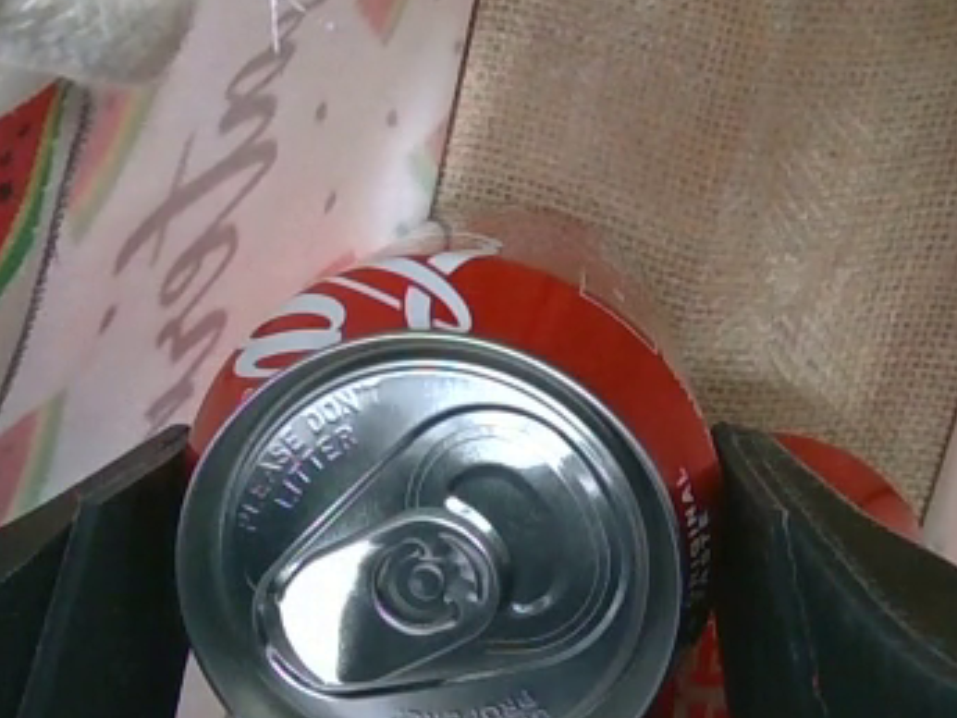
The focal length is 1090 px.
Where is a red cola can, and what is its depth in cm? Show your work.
Pixel: (442, 547)
Opposite edges: (200, 664), (690, 397)
Apparent size = sqrt((690 - 200)^2 + (664 - 397)^2) = 558 px
True size ≈ 6.0 cm
Distance from the camera = focal length * true size / apparent size = 1090 * 6.0 / 558 = 11.7 cm
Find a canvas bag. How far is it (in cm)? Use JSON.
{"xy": [789, 29], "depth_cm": 20.9}
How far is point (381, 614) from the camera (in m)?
0.11
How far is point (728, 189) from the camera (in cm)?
21.8
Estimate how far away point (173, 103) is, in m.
0.12
